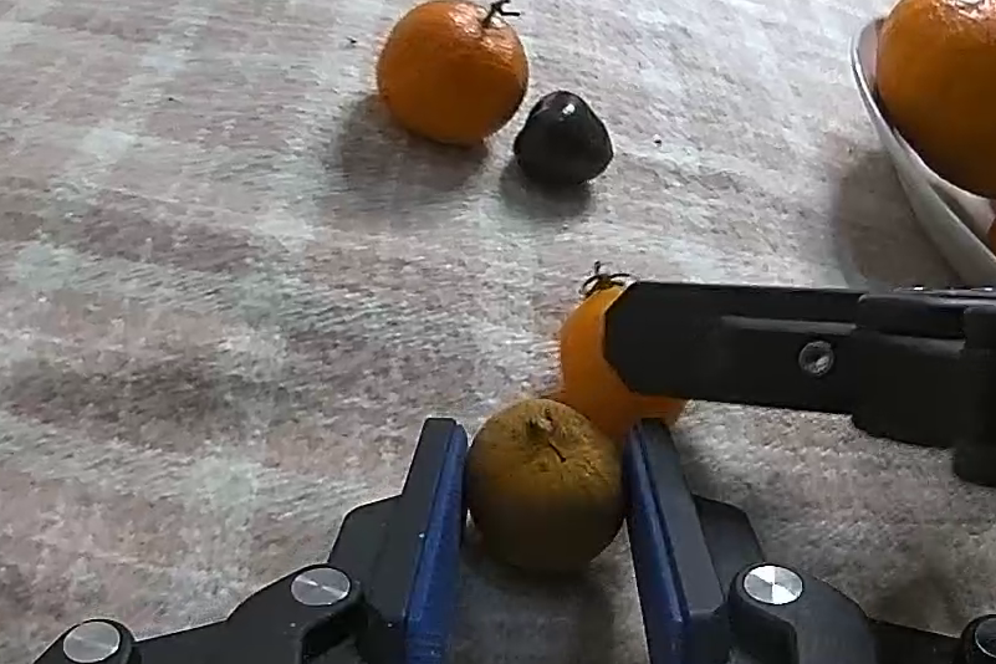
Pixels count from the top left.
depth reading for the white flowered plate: 19.0 cm.
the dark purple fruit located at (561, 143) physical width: 2.4 cm.
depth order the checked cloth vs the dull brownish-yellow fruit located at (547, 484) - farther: The checked cloth.
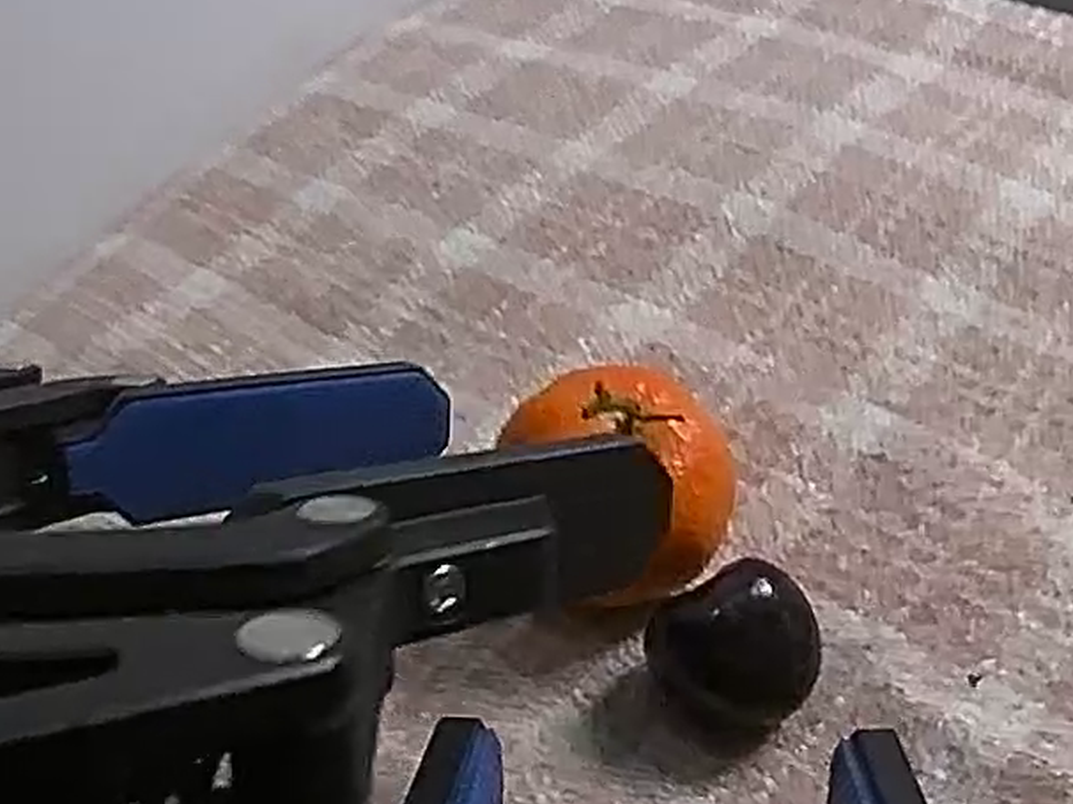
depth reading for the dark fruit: 15.0 cm.
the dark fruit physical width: 2.5 cm.
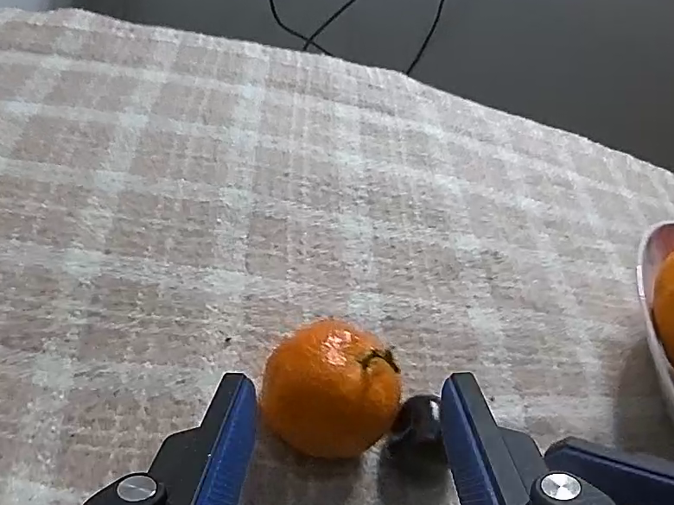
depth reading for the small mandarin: 12.5 cm.
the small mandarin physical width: 3.7 cm.
